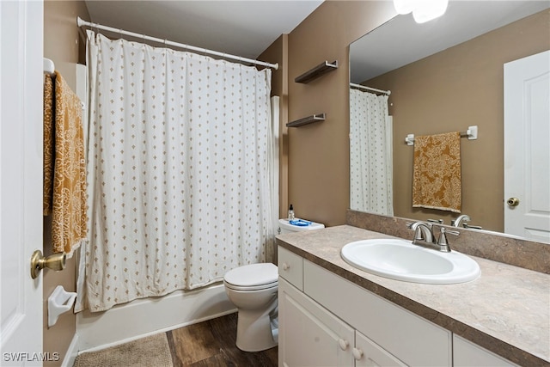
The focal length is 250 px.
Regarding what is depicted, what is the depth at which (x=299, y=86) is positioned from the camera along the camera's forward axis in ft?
7.25

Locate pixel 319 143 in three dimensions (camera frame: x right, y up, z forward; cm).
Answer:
(35, 31, 200)

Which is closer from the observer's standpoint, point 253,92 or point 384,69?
point 384,69

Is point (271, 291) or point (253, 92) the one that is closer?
point (271, 291)

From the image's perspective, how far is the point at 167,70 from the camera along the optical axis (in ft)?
6.30

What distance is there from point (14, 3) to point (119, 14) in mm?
1947

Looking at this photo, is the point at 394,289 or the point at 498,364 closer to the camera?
the point at 498,364

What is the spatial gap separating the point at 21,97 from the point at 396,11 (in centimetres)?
170

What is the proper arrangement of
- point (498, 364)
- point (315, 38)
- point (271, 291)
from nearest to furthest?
point (498, 364), point (271, 291), point (315, 38)

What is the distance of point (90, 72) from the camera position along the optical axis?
170 cm

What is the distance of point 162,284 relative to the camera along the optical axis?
192 centimetres

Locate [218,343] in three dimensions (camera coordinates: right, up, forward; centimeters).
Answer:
(-40, -114, 181)

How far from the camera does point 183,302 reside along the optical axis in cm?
203

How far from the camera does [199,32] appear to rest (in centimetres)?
233

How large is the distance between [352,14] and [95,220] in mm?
2208

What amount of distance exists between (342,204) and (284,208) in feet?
2.42

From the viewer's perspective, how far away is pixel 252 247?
7.55 ft

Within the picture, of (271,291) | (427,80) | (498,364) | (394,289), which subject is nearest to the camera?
(498,364)

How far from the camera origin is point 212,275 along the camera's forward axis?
2.14 meters

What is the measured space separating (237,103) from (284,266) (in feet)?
4.88

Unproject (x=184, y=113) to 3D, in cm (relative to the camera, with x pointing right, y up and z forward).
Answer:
(-71, 55, 200)

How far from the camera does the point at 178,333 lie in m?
1.93

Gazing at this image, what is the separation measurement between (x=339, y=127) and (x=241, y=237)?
4.05 feet
